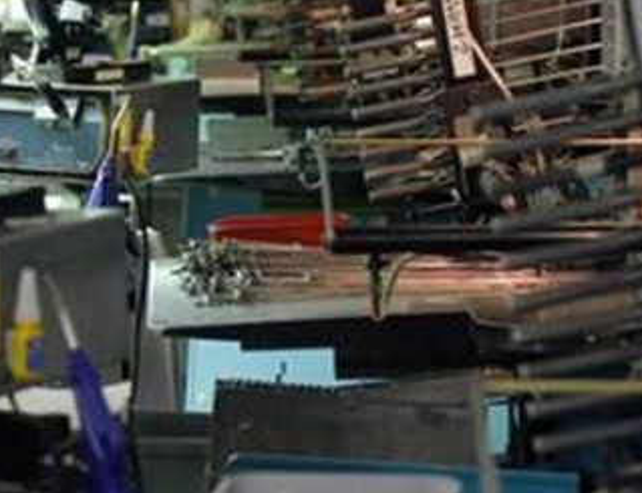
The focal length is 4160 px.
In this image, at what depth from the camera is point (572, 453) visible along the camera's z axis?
14.7 feet

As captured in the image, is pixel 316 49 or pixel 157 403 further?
pixel 316 49

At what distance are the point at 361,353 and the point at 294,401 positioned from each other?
1103 mm

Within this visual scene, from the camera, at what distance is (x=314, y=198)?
953 cm

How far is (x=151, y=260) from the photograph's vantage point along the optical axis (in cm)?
743

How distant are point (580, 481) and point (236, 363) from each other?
3.68m

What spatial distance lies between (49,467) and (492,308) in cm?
175

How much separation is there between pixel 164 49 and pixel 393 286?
610 centimetres

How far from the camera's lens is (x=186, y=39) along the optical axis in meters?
14.6

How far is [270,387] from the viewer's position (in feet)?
17.9

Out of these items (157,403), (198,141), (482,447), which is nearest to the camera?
(482,447)

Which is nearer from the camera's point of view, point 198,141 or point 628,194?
point 628,194

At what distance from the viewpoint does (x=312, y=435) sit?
515cm

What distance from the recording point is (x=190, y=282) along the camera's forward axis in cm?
685

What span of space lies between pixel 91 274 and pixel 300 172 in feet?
15.8

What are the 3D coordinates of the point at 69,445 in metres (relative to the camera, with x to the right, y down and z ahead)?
(-0.27, 0.21, 4.42)

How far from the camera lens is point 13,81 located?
29.3 ft

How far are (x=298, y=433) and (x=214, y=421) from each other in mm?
109

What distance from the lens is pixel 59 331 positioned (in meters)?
4.37

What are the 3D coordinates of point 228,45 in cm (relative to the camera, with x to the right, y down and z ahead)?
(-31, -67, 1381)

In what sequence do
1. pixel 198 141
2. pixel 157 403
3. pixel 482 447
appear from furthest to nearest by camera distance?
1. pixel 198 141
2. pixel 157 403
3. pixel 482 447

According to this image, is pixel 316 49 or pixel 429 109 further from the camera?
pixel 316 49

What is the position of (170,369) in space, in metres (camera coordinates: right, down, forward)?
(-0.25, 0.20, 6.75)
